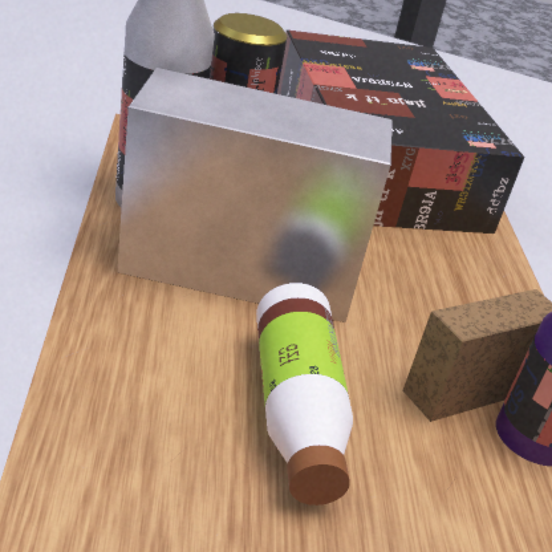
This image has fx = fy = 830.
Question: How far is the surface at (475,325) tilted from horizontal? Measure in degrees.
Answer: 0

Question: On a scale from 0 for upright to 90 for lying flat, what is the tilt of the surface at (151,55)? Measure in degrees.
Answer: 0

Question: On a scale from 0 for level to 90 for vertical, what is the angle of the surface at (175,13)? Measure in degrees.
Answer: 66

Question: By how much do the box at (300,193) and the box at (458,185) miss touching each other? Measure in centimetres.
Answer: 6

